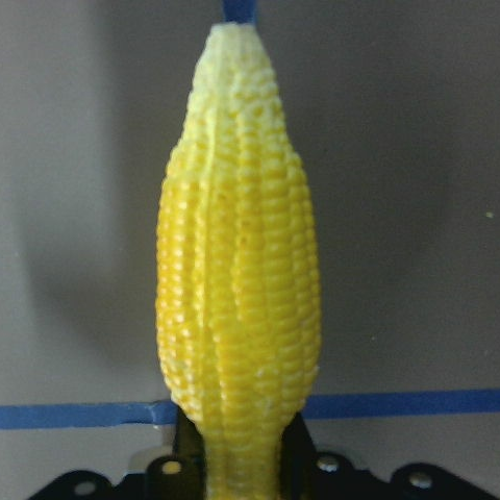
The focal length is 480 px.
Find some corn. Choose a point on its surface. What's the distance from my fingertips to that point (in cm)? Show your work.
Where the fingertips would meet: pixel (235, 425), depth ≈ 16.0 cm
Corn: pixel (238, 304), depth ≈ 11.5 cm
Ahead = object depth − fingertip depth = 11.5 − 16.0 = -4.5 cm
Right of the fingertips ≈ -0.3 cm
Down from the fingertips ≈ -4.5 cm
Total distance = √(ahead² + right² + down²) = √((-4.5)² + (-0.3)² + (-4.5)²) = 6.4 cm
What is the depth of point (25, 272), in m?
0.16
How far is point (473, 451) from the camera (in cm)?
18.4
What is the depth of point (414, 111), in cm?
15.0
